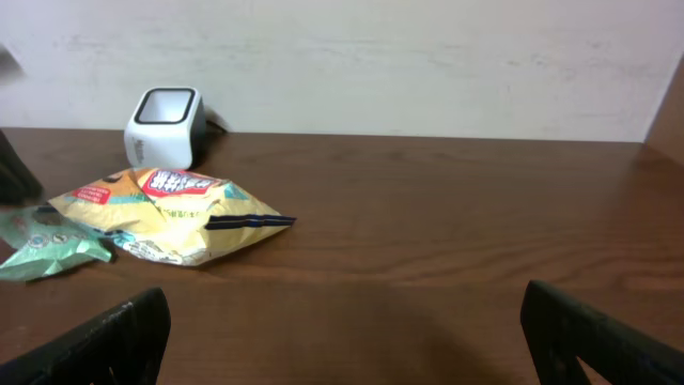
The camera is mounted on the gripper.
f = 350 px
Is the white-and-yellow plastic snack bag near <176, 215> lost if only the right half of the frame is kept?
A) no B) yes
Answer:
B
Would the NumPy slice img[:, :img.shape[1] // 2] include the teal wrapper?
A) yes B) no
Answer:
A
